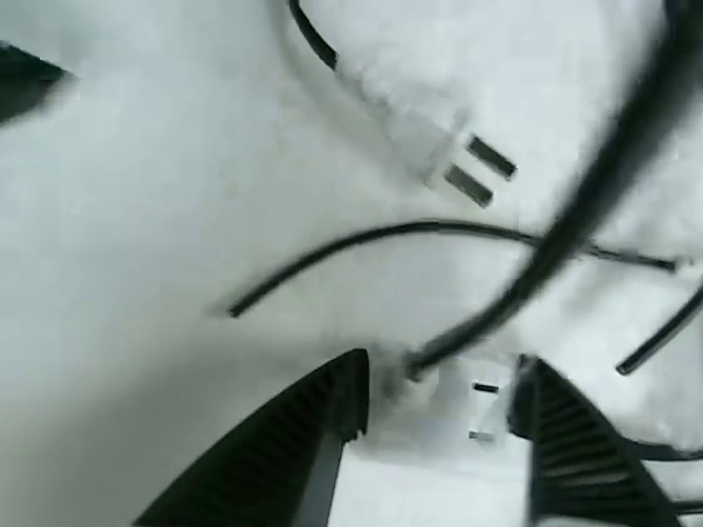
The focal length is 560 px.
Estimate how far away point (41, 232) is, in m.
0.159
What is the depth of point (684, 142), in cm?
17.5
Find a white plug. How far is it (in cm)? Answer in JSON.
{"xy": [425, 121], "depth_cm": 17.2}
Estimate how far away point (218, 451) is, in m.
0.099
